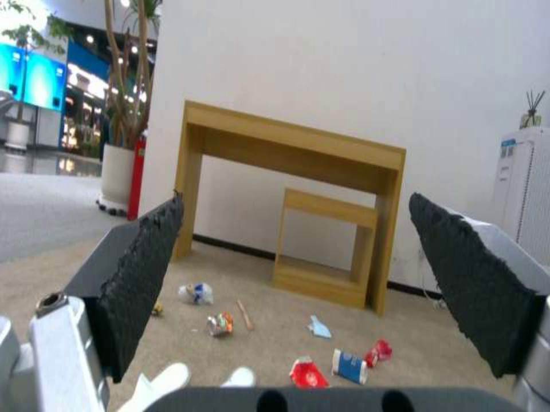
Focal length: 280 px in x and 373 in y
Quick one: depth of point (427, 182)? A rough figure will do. Estimated at 2.17 metres.
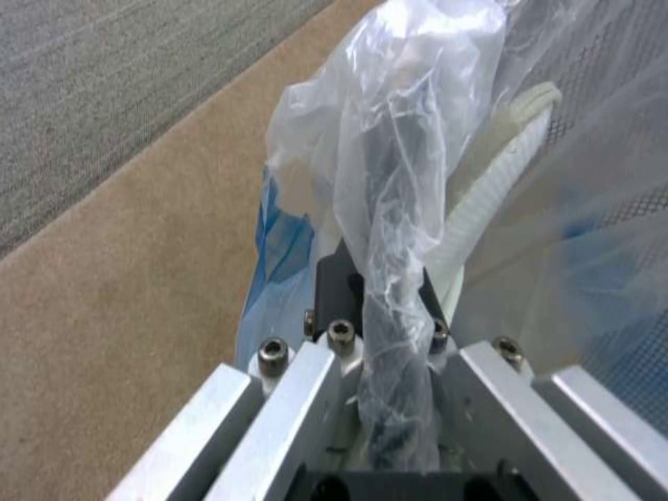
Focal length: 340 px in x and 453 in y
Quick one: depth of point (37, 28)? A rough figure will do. Estimated at 0.58 metres.
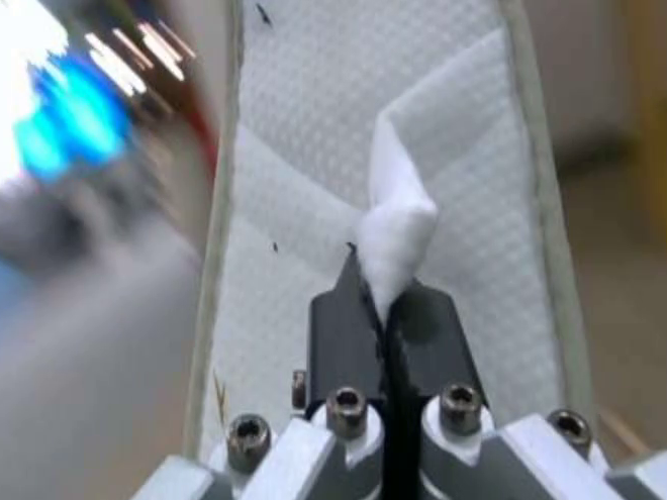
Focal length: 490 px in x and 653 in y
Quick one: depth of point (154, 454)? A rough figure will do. Estimated at 1.09 metres.
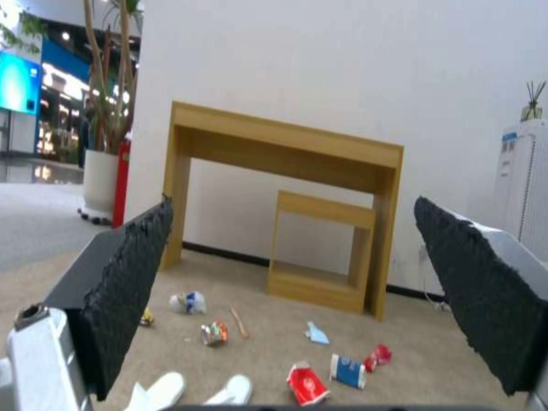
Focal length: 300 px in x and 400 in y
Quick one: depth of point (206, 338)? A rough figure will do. Estimated at 1.07 metres.
